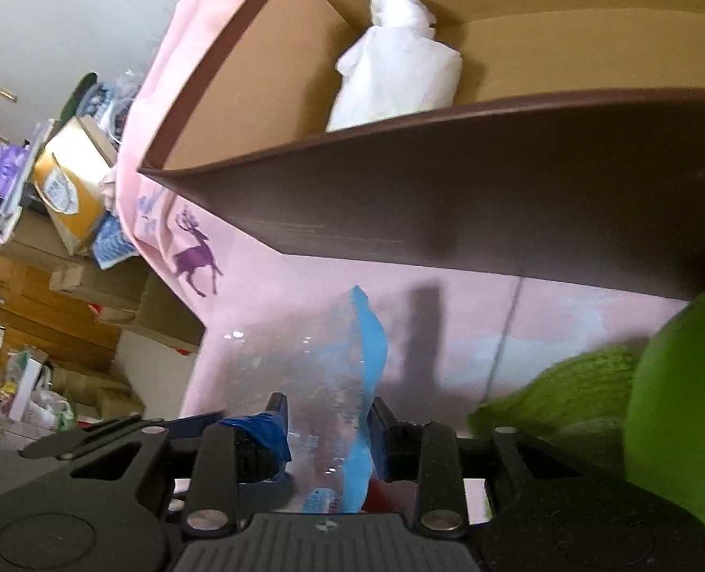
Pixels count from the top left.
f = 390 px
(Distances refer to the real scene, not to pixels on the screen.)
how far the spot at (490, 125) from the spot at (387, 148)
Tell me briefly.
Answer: Roughly 2.6 cm.
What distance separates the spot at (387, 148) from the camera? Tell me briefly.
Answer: About 8.5 cm.
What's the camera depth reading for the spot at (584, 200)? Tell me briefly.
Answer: Roughly 8.2 cm from the viewpoint.
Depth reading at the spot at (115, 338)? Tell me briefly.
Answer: Maybe 204.0 cm.
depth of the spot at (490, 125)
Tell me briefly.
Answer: Its depth is about 6.6 cm.
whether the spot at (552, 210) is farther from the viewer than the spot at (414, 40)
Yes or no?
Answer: no
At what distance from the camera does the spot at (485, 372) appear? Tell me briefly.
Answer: Its depth is about 15.2 cm.
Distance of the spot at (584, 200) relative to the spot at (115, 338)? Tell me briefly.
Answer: I'd say 245.5 cm.
